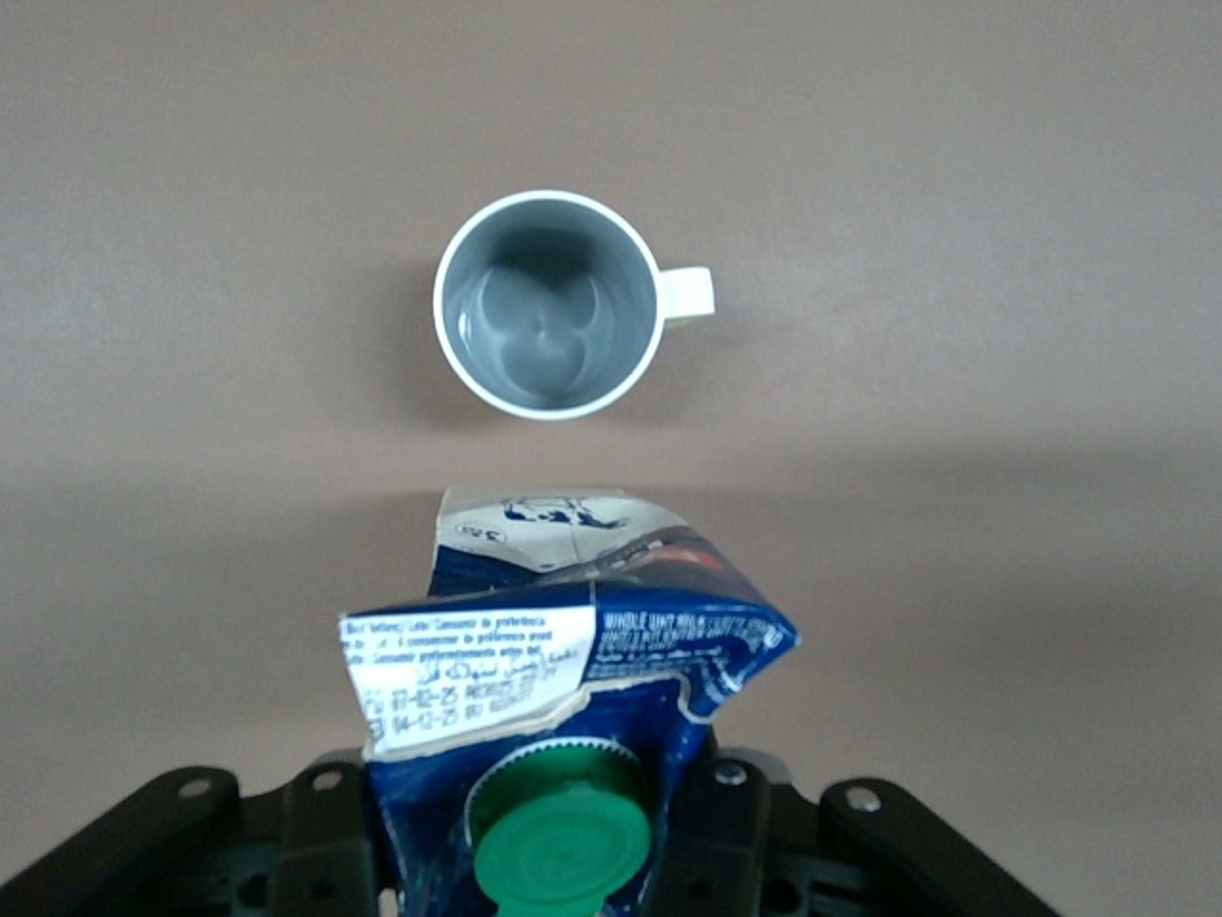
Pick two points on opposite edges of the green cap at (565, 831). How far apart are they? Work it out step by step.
Real span ~ 2.7 cm
Edges: (474, 843), (649, 821)
Apparent span = sqrt((649 - 474)**2 + (843 - 821)**2) = 176 px
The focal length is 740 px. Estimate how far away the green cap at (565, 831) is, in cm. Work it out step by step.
Depth = focal length * real span / apparent span = 740 * 2.7 / 176 = 11.4 cm
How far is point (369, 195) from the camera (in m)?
0.338
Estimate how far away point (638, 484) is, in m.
0.370
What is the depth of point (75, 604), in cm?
34.2
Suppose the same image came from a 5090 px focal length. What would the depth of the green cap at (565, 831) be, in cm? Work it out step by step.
Depth = focal length * real span / apparent span = 5090 * 2.7 / 176 = 78.1 cm
